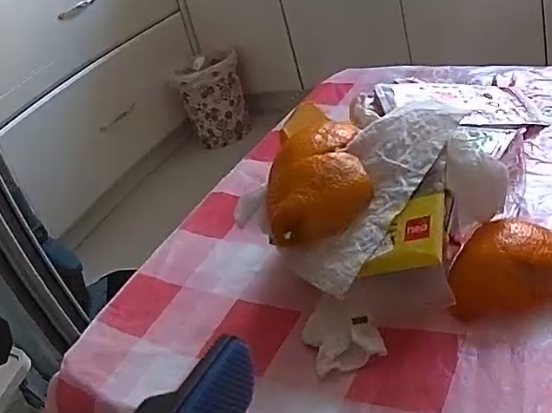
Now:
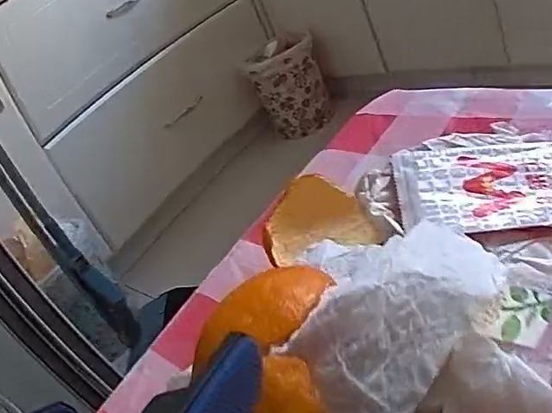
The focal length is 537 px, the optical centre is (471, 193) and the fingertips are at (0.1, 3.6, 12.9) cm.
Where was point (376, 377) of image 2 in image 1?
[404, 157]
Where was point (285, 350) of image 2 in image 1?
[345, 150]
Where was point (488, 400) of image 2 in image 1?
[468, 169]
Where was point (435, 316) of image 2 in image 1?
[436, 125]
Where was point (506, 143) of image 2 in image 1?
[446, 86]
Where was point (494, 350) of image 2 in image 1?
[468, 145]
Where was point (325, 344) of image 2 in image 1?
[368, 147]
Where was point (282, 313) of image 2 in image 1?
[331, 142]
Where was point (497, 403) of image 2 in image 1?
[473, 171]
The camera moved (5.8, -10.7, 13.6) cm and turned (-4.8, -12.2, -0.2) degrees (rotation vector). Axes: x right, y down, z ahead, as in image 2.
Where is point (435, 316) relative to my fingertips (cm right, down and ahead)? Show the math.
In image 1: (436, 125)
Lens distortion: small
Corrected for the turn = (436, 125) rotated by (4.8, 12.2, 0.2) degrees = (552, 78)
Shift in y = 78 - 316 = -238 px
Pixels from centre = 78 - 193 = -115 px
Depth = (focal length × move down - pixels from centre × move ahead) / shift = (537 × (-10.7) - (-115) × 13.6) / (-238) = (-5745.9 - (-1564)) / (-238) = -4181.9 / (-238) = 17.6 cm
Right of the camera = (x - centre x) × depth / focal length = (435 - 471) × 17.6 / 537 = -1.2 cm
Down from the camera = (y - centre y) × depth / focal length = (316 - 193) × 17.6 / 537 = 4.0 cm
Offset = (right, down, depth) - fingertips = (-1.2, 4.0, 17.6) - (0.1, 3.6, 12.9) = (-1.3, 0.4, 4.7) cm
If I closed now, would that point be between the fingertips? no
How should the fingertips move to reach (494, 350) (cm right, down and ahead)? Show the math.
In image 1: (468, 145)
Lens distortion: small
Corrected for the turn = (468, 145) rotated by (4.8, 12.2, 0.2) degrees = (585, 98)
Shift in y = 98 - 350 = -252 px
Pixels from centre = 98 - 193 = -95 px
Depth = (focal length × move down - pixels from centre × move ahead) / shift = (537 × (-10.7) - (-95) × 13.6) / (-252) = (-5745.9 - (-1292)) / (-252) = -4453.9 / (-252) = 17.7 cm
Right of the camera ≈ 0.8 cm
Down from the camera ≈ 5.4 cm
Offset = (right, down, depth) - fingertips = (0.8, 5.4, 17.7) - (0.1, 3.6, 12.9) = (0.7, 1.8, 4.8) cm
If I closed now, would that point be between the fingertips? no
